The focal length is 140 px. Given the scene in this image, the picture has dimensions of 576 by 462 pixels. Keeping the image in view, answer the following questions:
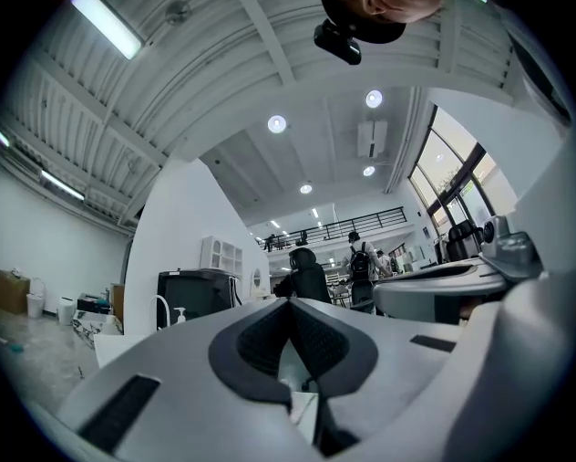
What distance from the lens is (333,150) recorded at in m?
5.17

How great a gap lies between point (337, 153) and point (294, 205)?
3.31m

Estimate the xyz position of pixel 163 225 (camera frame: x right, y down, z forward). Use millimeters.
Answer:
(-1205, -49, 1068)

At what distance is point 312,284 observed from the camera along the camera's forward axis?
3.248 feet

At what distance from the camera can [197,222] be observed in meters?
2.30

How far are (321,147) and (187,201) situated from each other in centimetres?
524.8

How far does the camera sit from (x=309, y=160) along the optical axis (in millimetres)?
5676

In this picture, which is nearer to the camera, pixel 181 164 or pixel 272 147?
pixel 181 164

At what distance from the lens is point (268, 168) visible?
231.76 inches

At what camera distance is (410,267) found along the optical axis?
5.11 metres

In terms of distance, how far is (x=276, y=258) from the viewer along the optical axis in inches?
264.27

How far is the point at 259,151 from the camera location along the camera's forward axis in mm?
5032

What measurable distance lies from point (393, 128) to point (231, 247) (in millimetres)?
6994

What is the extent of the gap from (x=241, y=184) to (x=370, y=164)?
6.42m

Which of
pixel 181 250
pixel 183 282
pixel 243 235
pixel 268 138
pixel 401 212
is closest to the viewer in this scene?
pixel 183 282

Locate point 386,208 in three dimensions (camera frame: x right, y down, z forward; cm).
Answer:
(493.1, -111.7, 596.3)

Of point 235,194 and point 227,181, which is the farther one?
point 235,194

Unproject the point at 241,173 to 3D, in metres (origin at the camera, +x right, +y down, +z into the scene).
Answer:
(-2.140, -2.646, 5.832)

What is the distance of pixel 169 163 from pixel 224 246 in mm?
1837

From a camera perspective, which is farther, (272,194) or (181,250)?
(272,194)

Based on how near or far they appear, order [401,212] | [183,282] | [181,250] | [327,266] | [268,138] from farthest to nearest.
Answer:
[327,266]
[401,212]
[268,138]
[181,250]
[183,282]

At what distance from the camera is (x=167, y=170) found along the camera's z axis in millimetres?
1166

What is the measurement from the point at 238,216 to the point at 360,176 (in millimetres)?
6367
